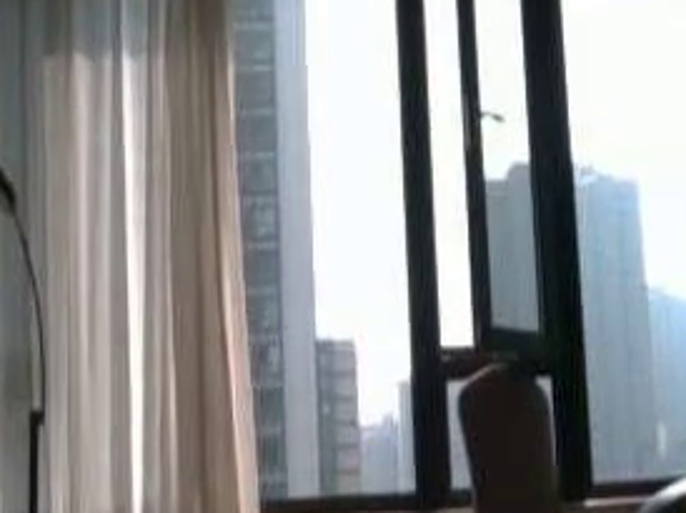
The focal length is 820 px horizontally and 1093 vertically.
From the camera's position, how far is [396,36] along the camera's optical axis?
142.63 inches

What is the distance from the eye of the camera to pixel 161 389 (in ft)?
9.59

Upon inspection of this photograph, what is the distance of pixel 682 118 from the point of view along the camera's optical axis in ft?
12.37

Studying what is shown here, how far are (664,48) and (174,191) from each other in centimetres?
226.4

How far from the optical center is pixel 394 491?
3.26m

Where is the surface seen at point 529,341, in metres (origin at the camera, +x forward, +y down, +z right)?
(3.440, 0.272, 0.769)

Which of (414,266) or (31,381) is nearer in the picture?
(31,381)

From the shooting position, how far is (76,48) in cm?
314.2

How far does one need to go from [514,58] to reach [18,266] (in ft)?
7.11

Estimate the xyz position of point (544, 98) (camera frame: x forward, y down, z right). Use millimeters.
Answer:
(3656, -504, 864)

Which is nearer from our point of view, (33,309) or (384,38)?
(33,309)

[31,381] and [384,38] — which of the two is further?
[384,38]

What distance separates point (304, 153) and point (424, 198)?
1.733 feet

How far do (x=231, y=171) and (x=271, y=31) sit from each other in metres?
0.61

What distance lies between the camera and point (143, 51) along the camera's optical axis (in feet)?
10.45

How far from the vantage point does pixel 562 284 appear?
138.63 inches

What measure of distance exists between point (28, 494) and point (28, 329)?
0.49 meters

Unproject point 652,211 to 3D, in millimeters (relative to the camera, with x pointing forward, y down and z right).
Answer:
(3664, -139, 1339)

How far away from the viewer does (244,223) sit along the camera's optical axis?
3.33m

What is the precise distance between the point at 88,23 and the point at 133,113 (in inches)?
12.69

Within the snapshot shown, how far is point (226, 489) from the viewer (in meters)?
2.89
